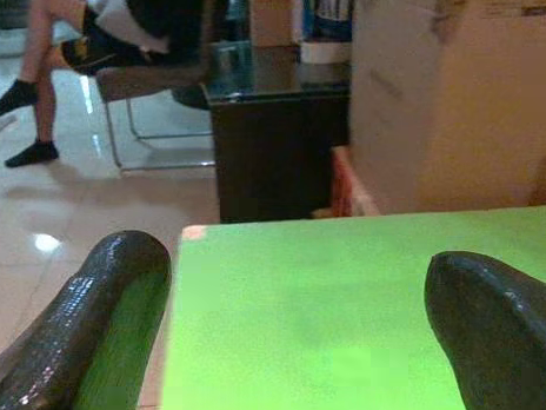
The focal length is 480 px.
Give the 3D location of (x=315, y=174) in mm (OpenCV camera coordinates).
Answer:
(87, -60, 971)

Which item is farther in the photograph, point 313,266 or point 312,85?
point 312,85

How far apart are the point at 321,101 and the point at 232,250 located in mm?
496

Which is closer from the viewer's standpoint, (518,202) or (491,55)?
(491,55)

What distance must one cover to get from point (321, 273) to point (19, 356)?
39.8 cm

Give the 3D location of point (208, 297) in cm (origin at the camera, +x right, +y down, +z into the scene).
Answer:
(-5.7, 8.2, 42.1)

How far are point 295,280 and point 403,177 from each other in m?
0.26

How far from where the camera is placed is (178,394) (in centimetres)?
32.7

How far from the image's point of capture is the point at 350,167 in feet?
2.83

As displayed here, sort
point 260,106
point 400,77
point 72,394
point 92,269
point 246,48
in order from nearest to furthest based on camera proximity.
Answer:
point 72,394 < point 92,269 < point 400,77 < point 260,106 < point 246,48

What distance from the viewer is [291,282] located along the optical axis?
0.44 meters

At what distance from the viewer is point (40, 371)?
6.0cm

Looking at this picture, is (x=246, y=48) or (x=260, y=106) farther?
(x=246, y=48)

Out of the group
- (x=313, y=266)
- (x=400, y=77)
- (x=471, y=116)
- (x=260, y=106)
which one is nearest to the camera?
(x=313, y=266)

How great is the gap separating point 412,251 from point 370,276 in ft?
0.21

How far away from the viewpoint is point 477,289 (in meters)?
0.09

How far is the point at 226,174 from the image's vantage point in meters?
0.95

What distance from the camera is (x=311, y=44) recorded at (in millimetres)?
1056

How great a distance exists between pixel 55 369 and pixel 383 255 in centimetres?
43.9

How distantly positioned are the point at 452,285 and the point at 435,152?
486 mm

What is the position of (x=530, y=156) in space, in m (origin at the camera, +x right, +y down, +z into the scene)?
(0.300, -0.057, 0.563)

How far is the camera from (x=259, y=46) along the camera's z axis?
4.001ft

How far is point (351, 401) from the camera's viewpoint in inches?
12.61
